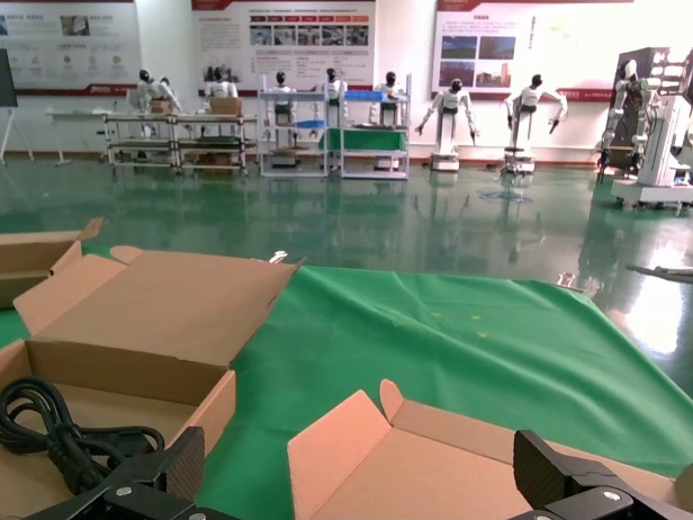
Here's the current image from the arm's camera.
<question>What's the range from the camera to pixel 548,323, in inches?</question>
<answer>24.8 inches</answer>
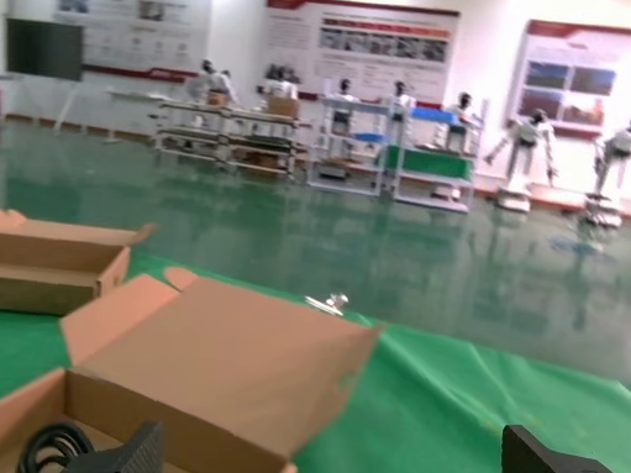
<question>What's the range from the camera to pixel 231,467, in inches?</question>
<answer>15.9 inches</answer>
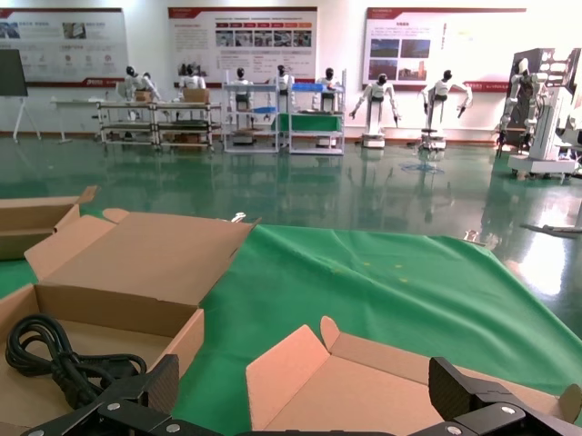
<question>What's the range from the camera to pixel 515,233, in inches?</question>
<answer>104.1 inches</answer>
